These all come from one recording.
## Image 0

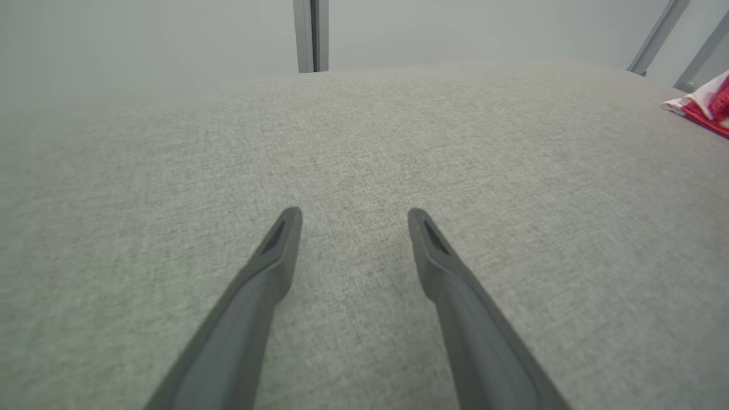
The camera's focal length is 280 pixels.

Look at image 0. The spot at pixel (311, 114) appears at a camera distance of 0.190 m.
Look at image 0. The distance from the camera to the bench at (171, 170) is 0.139 m.
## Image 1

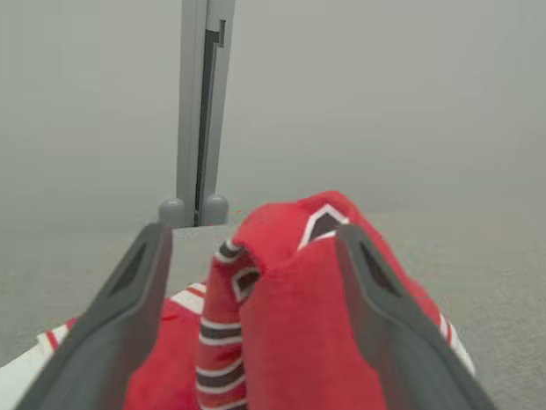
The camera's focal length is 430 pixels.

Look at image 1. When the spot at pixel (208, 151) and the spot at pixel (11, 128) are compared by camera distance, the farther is the spot at pixel (208, 151).
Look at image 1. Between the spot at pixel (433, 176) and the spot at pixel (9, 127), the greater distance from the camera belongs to the spot at pixel (433, 176).
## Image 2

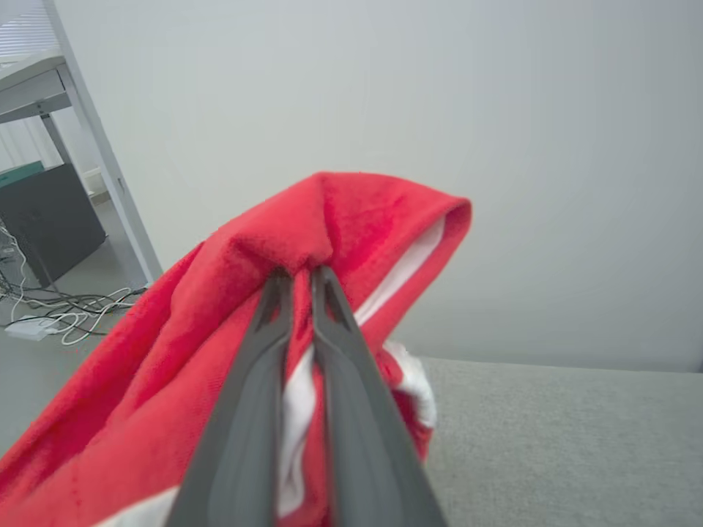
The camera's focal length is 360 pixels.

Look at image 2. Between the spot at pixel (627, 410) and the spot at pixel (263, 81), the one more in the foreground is the spot at pixel (627, 410).
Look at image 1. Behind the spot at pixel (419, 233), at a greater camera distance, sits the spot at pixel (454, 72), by 0.292 m.
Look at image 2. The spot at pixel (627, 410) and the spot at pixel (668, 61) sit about 0.364 m from each other.
